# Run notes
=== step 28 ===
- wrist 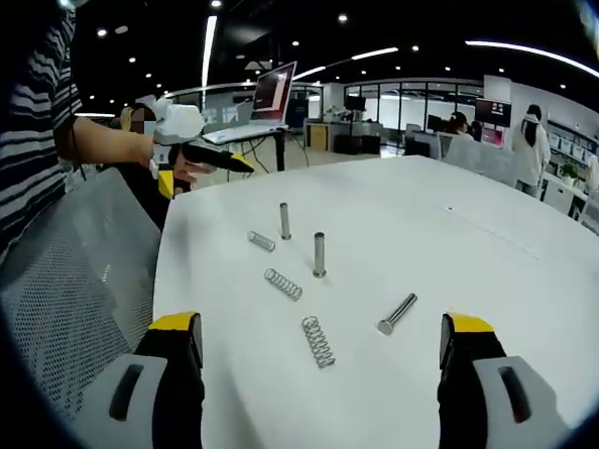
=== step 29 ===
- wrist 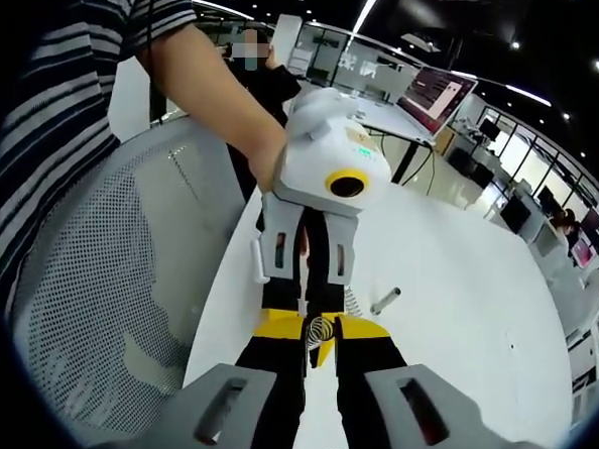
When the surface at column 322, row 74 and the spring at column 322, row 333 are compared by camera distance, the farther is the surface at column 322, row 74.
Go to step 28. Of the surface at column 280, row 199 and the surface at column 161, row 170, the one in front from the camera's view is the surface at column 161, row 170.
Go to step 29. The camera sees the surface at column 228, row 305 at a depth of 23.5 centimeters.
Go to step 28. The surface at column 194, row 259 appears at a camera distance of 31.0 centimeters.
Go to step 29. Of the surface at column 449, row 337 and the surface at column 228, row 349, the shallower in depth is the surface at column 228, row 349.
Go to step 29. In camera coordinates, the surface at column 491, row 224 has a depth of 59.6 centimeters.
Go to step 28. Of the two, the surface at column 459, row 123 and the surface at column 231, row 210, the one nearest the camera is the surface at column 231, row 210.
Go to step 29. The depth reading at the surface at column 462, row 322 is 26.7 centimeters.
